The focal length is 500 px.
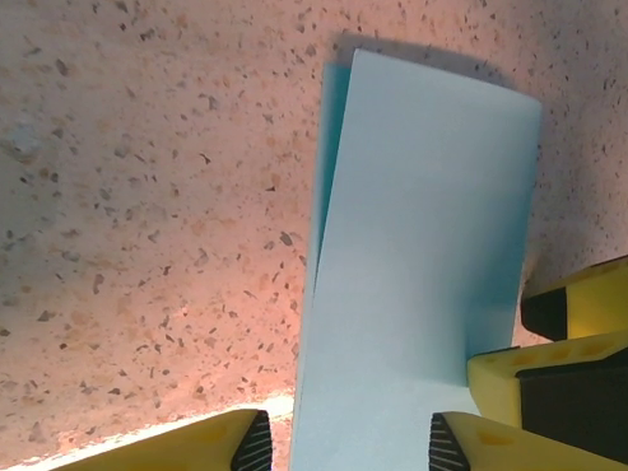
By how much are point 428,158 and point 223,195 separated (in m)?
0.080

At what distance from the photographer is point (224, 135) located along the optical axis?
142 mm

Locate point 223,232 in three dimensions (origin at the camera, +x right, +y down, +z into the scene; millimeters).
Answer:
(-26, -1, 144)

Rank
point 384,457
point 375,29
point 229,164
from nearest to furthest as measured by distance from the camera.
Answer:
1. point 229,164
2. point 375,29
3. point 384,457

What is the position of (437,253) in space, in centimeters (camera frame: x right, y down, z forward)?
(4.7, 0.7, 18.5)

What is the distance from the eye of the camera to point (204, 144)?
139 millimetres

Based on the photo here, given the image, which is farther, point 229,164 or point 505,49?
point 505,49

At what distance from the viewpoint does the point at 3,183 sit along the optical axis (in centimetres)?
11.5

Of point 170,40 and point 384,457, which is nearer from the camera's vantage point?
point 170,40

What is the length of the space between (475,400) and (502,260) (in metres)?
0.062

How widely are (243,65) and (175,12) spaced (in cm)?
2.2

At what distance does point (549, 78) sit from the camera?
0.716 feet

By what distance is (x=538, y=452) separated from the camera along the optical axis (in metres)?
0.069

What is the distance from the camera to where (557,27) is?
0.715 feet

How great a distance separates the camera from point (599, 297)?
20.2 cm

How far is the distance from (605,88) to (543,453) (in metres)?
0.236

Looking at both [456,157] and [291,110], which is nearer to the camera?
[291,110]

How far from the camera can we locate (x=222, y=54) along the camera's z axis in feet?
0.456

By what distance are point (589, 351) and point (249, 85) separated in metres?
0.126

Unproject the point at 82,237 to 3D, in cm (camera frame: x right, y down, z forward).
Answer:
(-5.7, 0.1, 12.5)

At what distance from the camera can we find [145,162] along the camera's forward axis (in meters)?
0.131

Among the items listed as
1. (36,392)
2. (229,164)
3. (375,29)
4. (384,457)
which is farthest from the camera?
(384,457)
